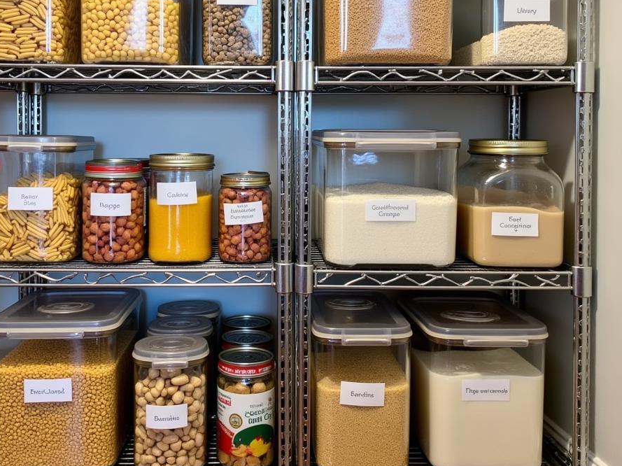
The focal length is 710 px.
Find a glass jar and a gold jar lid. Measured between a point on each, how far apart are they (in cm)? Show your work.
Glass jar: pixel (171, 405), depth ≈ 97.7 cm
Gold jar lid: pixel (506, 147), depth ≈ 102.3 cm
Offset across the image ≈ 59.6 cm
Depth offset = 102.3 - 97.7 = 4.6 cm
Distance = √(offset across the image² + depth offset²) = √(59.6² + 4.6²) = 59.8 cm
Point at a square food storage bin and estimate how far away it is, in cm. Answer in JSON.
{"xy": [62, 380], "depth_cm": 98.4}
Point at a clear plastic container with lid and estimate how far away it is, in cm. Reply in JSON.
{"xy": [359, 384], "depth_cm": 98.1}
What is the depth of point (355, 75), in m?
1.03
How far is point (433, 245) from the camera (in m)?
0.99
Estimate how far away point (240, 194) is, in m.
1.02
